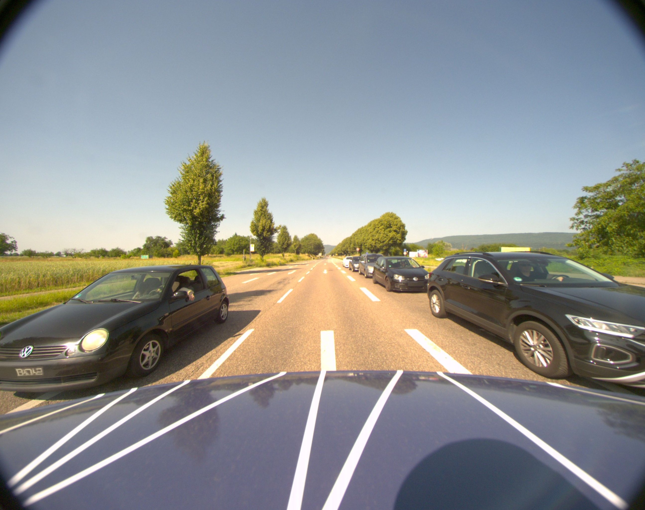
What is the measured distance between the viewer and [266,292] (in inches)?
413

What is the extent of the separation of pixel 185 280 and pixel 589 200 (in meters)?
37.8

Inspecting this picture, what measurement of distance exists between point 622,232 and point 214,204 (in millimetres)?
36426

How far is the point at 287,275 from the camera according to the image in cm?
1897

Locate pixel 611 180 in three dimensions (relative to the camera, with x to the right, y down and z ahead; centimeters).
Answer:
(2716, -726, 2136)

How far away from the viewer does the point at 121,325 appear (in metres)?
2.95

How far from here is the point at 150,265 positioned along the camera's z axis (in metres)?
21.8

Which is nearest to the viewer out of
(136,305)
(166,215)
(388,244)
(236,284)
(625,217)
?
(136,305)

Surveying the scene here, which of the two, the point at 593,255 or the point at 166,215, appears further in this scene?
the point at 593,255

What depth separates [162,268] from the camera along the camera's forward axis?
22.3 metres

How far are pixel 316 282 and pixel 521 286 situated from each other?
10776 millimetres

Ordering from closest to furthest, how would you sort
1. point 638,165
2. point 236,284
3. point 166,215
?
point 236,284
point 166,215
point 638,165

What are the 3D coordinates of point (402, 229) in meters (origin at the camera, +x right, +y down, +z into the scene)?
(26.36, -9.36, 76.13)

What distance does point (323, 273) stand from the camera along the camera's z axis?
67.7 ft

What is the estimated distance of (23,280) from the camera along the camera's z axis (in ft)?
40.1

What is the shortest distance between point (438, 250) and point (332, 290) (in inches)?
3120

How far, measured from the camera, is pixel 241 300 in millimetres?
8813

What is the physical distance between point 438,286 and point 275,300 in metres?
5.63

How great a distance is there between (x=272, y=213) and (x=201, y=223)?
21.2m

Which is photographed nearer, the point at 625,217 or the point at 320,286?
the point at 320,286

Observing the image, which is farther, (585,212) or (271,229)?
(271,229)

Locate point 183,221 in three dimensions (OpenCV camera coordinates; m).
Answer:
(-10.90, -2.84, 17.63)

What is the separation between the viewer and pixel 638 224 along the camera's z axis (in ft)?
66.6
